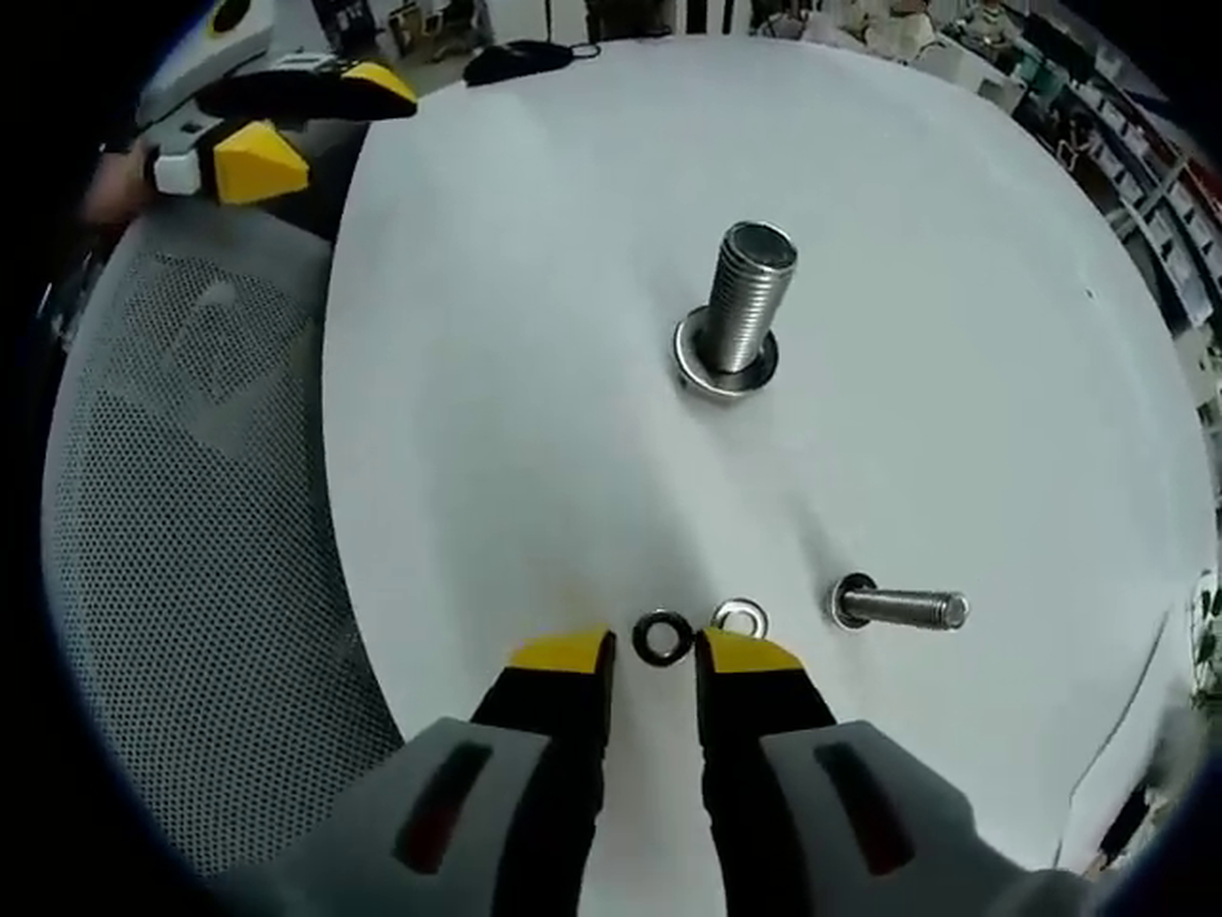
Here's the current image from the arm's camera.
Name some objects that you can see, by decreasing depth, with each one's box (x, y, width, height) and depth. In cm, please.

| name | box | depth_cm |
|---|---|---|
| silver metal washer | [674, 308, 105, 93] | 13.3 |
| silver metal washer | [710, 598, 59, 40] | 12.6 |
| silver metal bolt | [674, 222, 124, 177] | 12.0 |
| silver metal washer | [829, 573, 47, 57] | 11.8 |
| silver metal bolt | [829, 573, 141, 57] | 11.0 |

